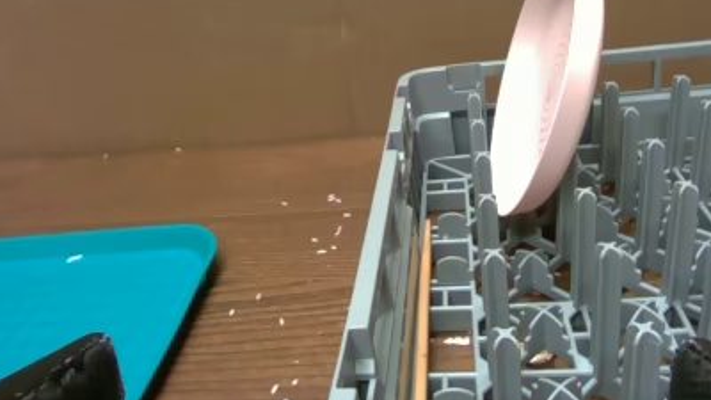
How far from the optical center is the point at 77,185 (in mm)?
654

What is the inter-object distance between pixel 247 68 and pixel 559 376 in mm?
466

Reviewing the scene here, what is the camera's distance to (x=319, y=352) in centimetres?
36.8

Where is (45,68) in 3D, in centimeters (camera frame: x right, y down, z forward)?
(-35.9, -15.4, 68.2)

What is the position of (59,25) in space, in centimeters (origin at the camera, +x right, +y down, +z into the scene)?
(-32.9, -19.5, 64.9)

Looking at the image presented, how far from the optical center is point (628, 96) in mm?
474

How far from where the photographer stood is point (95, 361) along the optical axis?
9.3 cm

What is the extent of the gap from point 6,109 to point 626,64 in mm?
707

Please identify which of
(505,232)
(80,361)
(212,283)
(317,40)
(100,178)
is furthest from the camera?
(100,178)

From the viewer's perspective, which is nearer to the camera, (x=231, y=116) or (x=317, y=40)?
(x=317, y=40)

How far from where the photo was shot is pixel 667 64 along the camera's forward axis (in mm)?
471

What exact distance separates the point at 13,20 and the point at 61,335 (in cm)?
41.9

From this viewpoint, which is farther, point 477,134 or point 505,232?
point 477,134

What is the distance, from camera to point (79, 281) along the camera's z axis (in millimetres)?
476

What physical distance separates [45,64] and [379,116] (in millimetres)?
394

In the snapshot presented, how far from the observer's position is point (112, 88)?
2.228 ft

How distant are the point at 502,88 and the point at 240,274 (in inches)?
10.06

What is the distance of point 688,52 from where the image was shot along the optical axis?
0.45 meters

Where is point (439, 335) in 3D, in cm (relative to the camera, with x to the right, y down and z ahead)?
(5.3, 8.3, 36.1)

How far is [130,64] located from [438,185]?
0.39 m

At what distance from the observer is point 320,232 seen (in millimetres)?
492

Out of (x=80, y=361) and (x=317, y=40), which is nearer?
(x=80, y=361)

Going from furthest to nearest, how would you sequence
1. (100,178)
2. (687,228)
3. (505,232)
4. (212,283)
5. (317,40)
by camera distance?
1. (100,178)
2. (317,40)
3. (212,283)
4. (505,232)
5. (687,228)
